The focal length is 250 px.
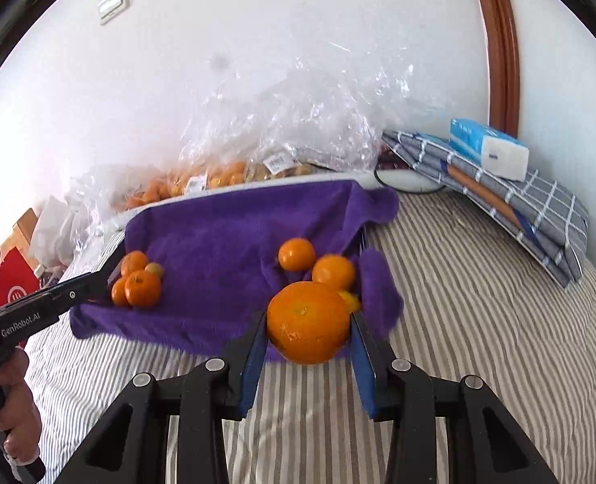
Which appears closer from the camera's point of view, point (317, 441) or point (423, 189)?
point (317, 441)

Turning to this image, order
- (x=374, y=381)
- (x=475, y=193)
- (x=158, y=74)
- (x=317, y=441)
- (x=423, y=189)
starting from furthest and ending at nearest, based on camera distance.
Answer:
(x=158, y=74)
(x=423, y=189)
(x=475, y=193)
(x=317, y=441)
(x=374, y=381)

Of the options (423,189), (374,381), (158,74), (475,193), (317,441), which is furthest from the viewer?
(158,74)

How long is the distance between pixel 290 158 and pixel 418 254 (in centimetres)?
25.2

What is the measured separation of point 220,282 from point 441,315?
0.677 ft

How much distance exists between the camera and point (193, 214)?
0.340 meters

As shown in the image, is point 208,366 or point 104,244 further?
point 104,244

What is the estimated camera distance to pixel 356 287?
18.5cm

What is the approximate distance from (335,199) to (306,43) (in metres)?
0.264

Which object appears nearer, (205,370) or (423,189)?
(205,370)

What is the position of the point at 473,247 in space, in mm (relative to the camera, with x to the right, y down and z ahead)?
(189, 4, 223)

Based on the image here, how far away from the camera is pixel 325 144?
1.109 feet

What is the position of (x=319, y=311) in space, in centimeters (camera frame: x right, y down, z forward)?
(0.9, 3.0, 10.4)

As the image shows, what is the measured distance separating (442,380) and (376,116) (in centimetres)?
30.4

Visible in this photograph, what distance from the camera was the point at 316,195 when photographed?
30.0 cm

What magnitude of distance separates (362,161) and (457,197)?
0.493 feet

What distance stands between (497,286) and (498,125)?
44.7 centimetres

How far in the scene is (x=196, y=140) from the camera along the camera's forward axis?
43.2cm

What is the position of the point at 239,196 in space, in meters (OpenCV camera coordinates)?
(-0.079, -0.062, 0.327)

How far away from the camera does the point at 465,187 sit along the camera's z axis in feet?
0.794

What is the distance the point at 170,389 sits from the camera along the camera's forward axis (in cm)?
6.6

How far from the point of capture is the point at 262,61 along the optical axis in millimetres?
371

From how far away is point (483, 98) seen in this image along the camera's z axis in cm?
37.1
